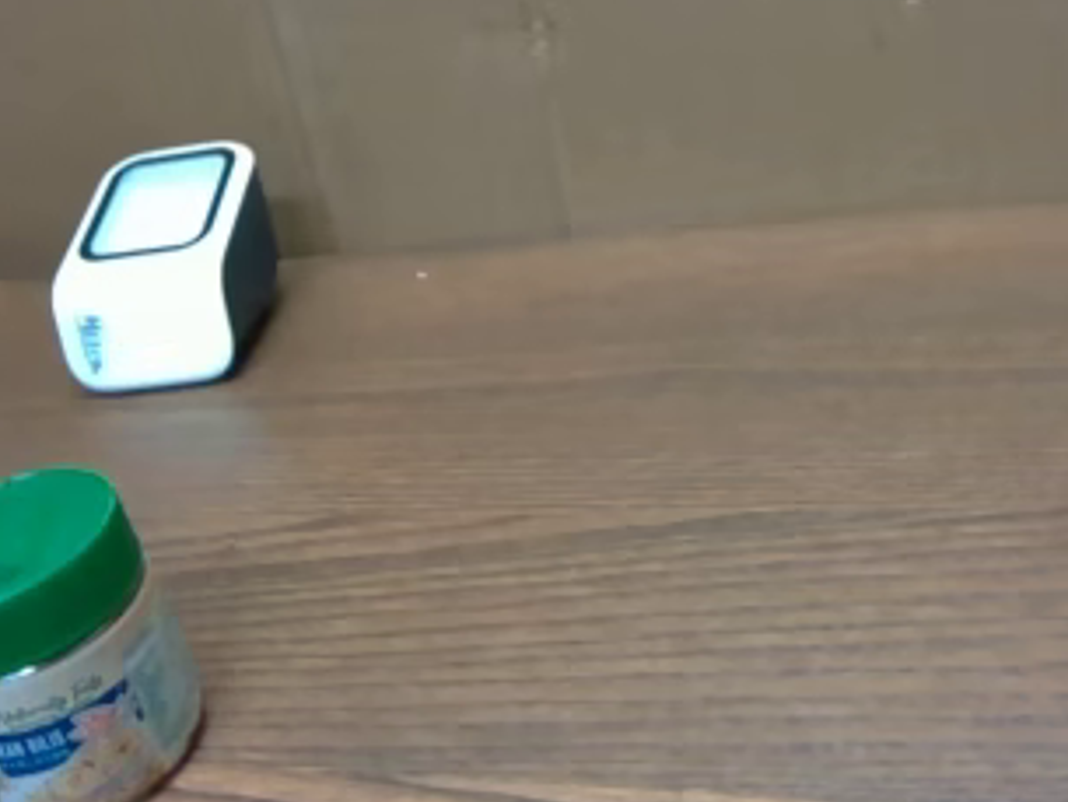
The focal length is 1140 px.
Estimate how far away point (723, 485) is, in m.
0.42
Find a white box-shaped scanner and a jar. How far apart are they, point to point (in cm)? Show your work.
White box-shaped scanner: pixel (162, 295), depth ≈ 54.9 cm
Jar: pixel (15, 579), depth ≈ 29.9 cm
Offset in the image plane ≈ 8.8 cm
Depth offset = 54.9 - 29.9 = 25.0 cm
Straight-line distance = √(offset in the image plane² + depth offset²) = √(8.8² + 25.0²) = 26.5 cm
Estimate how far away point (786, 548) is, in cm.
38.5
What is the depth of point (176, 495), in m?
0.48
